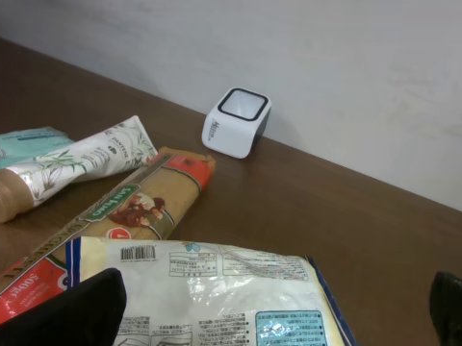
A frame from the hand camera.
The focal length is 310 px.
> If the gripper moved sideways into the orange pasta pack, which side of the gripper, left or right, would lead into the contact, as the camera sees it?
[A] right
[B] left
[B]
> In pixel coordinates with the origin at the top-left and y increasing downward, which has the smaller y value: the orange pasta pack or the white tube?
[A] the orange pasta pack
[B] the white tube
[B]
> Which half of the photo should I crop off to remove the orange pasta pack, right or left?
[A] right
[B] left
[B]
